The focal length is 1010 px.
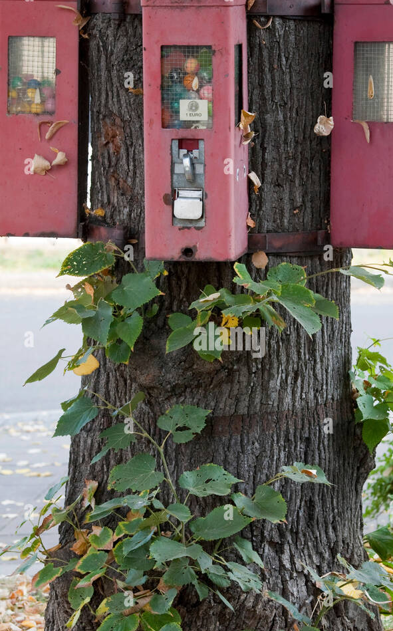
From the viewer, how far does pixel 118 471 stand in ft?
8.30

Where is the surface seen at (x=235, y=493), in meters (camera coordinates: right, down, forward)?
(0.10, 0.47, 2.65)

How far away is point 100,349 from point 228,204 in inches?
25.9

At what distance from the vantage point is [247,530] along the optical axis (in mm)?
2730

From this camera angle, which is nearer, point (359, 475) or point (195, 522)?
point (195, 522)

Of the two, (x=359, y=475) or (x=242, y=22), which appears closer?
(x=242, y=22)

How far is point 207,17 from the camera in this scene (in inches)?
93.2

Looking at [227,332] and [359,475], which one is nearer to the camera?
[227,332]

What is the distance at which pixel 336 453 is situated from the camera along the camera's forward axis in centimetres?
288

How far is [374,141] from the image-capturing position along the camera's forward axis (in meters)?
2.64

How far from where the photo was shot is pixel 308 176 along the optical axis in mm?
2776

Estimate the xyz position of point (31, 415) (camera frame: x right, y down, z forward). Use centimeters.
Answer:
(-118, 72, 722)

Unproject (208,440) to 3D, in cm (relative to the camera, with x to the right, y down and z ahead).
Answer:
(3, 34, 271)

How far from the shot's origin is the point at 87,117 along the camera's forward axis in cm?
281

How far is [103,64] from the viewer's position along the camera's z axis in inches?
109

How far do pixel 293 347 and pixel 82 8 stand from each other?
1067 millimetres

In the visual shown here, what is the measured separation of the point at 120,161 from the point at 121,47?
0.30 meters

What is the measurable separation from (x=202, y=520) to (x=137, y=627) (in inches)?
14.6

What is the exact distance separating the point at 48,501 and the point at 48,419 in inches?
164

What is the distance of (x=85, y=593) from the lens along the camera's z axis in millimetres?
2675

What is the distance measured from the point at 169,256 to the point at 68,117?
0.53 meters
